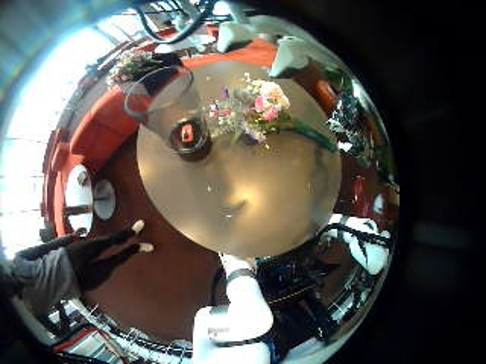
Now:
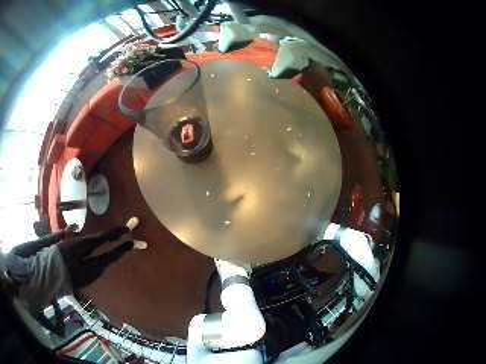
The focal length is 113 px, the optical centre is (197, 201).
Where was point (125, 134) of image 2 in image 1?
[128, 139]
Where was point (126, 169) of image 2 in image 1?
[130, 174]
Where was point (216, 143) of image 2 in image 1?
[215, 141]
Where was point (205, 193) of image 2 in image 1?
[207, 188]
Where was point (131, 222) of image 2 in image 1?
[137, 225]
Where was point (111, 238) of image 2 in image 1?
[117, 242]
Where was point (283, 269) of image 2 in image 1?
[288, 262]
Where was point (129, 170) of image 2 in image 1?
[133, 175]
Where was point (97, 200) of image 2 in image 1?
[103, 205]
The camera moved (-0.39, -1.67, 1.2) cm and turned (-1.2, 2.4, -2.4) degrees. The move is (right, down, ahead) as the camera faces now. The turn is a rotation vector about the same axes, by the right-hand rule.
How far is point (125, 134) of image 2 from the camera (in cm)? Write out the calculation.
Same point in image 1: (128, 139)
Lens distortion: too large to triangulate
Depth by eye ≈ 119.4 cm
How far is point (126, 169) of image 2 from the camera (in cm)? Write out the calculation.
Same point in image 1: (130, 174)
Lens distortion: too large to triangulate
Depth by eye ≈ 125.1 cm
